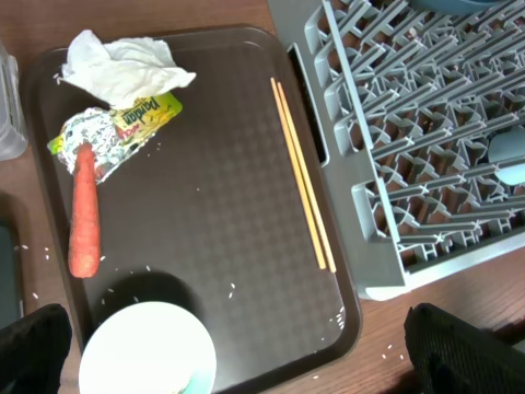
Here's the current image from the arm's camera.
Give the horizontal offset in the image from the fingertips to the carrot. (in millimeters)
left 150
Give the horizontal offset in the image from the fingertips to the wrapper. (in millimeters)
left 123
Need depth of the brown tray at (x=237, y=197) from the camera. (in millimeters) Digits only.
407
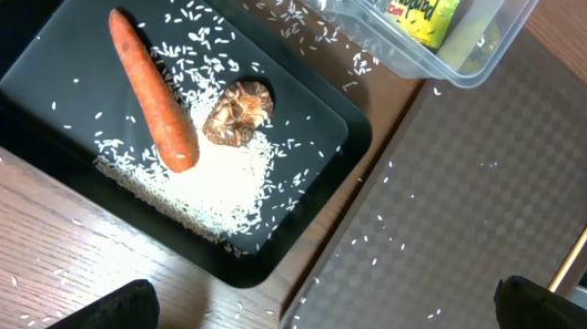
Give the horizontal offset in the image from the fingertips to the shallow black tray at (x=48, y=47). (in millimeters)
left 220
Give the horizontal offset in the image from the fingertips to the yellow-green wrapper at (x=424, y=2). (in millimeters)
right 88
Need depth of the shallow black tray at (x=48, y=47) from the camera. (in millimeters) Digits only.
280
